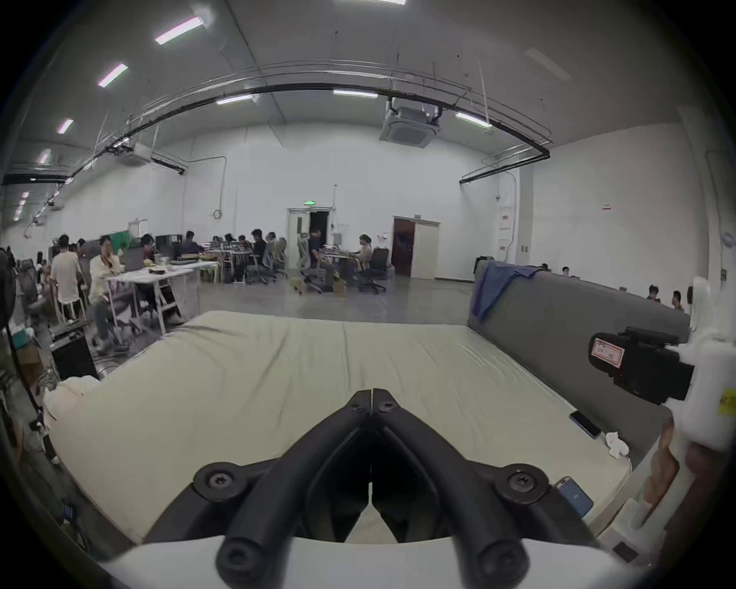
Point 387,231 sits 711.8 centimeters from the camera.
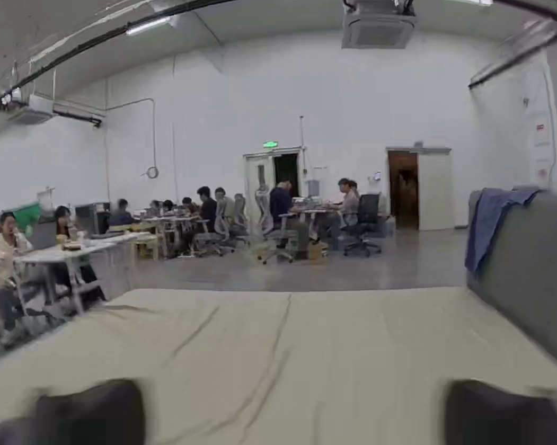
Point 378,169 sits 700.8 centimeters from the camera.
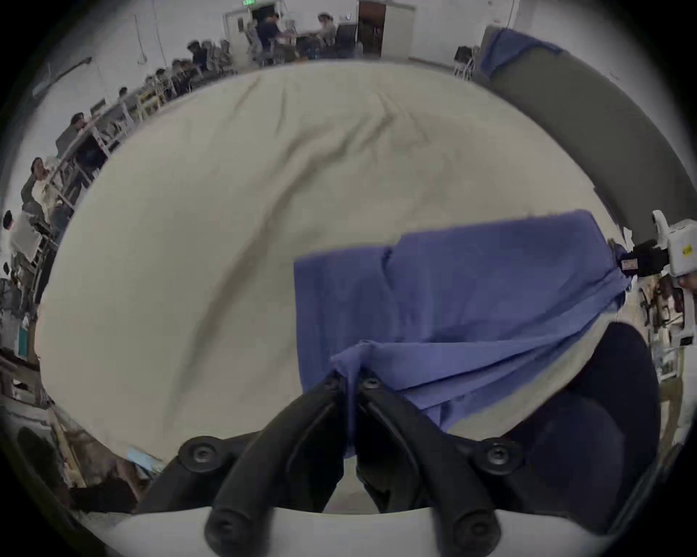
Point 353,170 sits 23.7 centimeters from the camera.
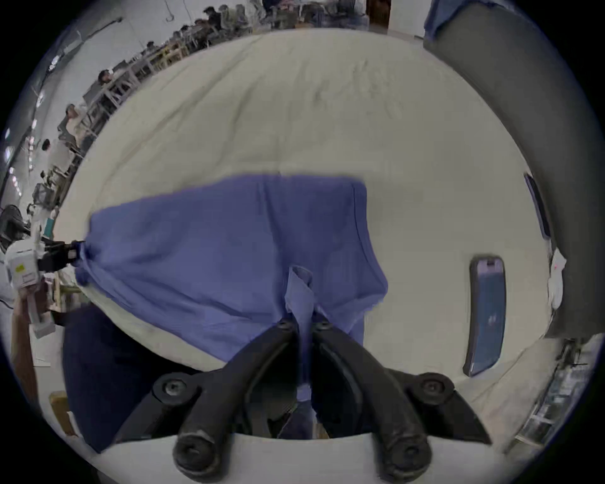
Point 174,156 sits 23.6 centimeters from the camera.
